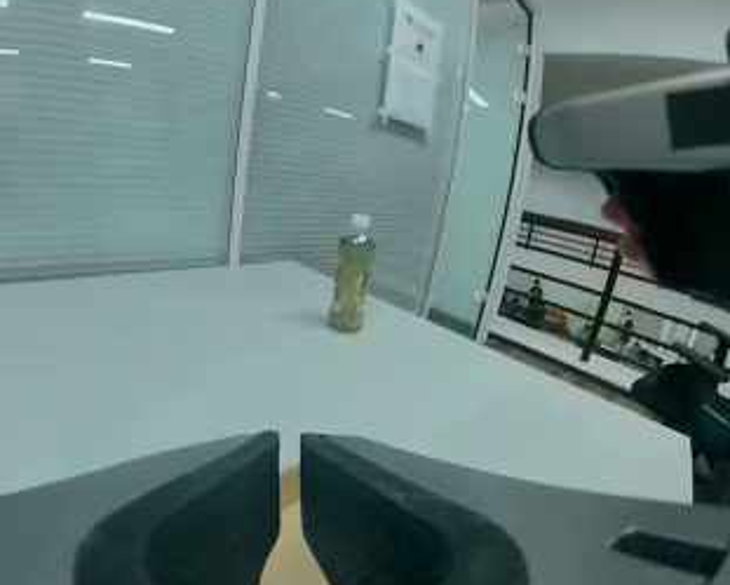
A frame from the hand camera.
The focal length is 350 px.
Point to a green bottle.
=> column 350, row 278
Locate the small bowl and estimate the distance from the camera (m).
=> I don't see a small bowl.
